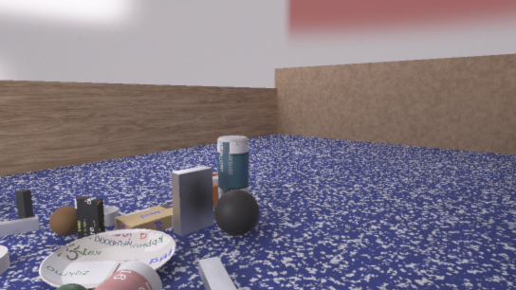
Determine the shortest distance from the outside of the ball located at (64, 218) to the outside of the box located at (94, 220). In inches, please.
0.5
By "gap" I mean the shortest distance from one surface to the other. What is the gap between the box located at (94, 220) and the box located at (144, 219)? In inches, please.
1.0
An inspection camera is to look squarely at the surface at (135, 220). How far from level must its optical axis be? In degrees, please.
89
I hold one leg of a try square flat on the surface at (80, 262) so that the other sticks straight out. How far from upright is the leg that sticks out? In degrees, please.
1
